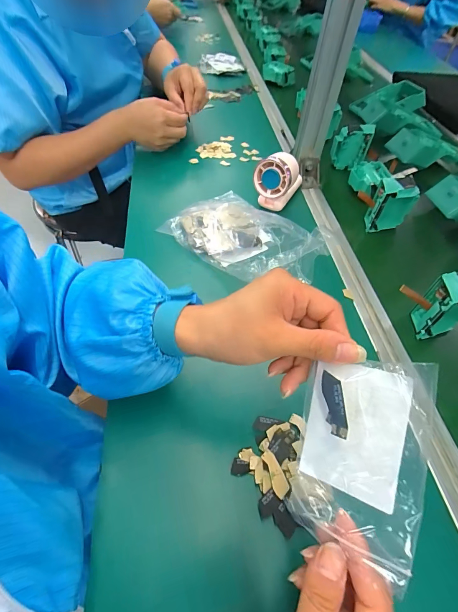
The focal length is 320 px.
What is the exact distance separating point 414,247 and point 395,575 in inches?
23.04

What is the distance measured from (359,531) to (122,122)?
2.097 ft

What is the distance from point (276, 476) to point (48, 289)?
0.255 metres

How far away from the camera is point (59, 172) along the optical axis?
618 mm

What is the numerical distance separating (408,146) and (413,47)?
148.7cm

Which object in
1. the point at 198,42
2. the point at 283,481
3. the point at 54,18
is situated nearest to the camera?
the point at 283,481

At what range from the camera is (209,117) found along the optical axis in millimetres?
771

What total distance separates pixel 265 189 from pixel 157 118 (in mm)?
240

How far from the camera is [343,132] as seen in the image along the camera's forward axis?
605 mm

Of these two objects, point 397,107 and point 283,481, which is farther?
point 397,107

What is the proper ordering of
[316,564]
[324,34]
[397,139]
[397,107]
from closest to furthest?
[316,564] < [324,34] < [397,139] < [397,107]

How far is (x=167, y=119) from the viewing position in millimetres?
566

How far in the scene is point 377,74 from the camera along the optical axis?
111.5 centimetres

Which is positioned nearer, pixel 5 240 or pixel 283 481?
pixel 5 240

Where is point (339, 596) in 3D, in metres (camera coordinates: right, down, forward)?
(0.061, 0.160, 0.177)

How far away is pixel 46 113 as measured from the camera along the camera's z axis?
21.94 inches

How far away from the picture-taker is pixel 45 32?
498mm

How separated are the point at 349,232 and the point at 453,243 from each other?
0.199 m

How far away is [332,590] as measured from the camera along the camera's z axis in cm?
17.7

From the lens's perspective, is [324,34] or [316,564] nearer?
[316,564]

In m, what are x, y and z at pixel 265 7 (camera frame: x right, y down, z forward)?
(0.173, -1.423, 1.531)

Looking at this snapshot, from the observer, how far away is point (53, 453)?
283mm

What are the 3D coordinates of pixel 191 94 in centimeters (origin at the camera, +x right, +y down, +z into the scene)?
(-7.3, -40.8, 62.1)
